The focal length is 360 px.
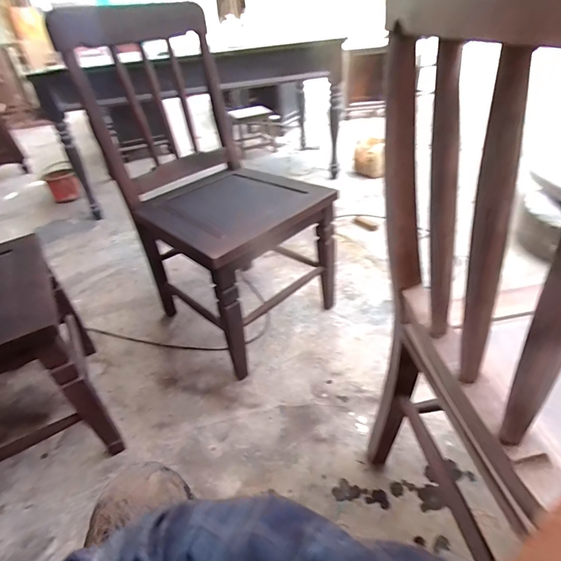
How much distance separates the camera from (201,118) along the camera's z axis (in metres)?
1.25

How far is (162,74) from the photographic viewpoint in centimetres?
111.8

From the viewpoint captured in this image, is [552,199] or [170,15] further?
[552,199]

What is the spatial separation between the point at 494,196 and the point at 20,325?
85.3cm

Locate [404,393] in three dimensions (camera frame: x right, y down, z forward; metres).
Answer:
(0.249, 0.229, 0.734)

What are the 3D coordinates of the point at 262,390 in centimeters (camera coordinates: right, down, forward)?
(-5.4, 33.8, 111.3)

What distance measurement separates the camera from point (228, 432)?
98.7 cm

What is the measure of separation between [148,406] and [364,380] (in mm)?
649

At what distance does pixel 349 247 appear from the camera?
1747mm

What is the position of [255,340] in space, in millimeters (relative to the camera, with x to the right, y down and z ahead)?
(-84, 207, 1245)

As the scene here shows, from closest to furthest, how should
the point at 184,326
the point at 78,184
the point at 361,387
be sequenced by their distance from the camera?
the point at 361,387, the point at 184,326, the point at 78,184

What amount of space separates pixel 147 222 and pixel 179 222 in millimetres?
101

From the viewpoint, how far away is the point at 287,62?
201.9 centimetres

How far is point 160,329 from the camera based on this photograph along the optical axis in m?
1.39

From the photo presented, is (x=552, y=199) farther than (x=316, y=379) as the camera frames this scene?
Yes

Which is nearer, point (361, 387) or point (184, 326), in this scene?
point (361, 387)

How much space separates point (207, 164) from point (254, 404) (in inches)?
32.17

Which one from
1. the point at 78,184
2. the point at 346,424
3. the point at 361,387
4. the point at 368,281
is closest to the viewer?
the point at 346,424

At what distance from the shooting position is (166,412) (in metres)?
1.06

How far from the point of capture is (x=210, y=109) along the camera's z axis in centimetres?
126.7

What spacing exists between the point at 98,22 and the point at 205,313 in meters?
0.91

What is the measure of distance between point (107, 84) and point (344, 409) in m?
1.18

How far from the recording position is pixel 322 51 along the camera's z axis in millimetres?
1979
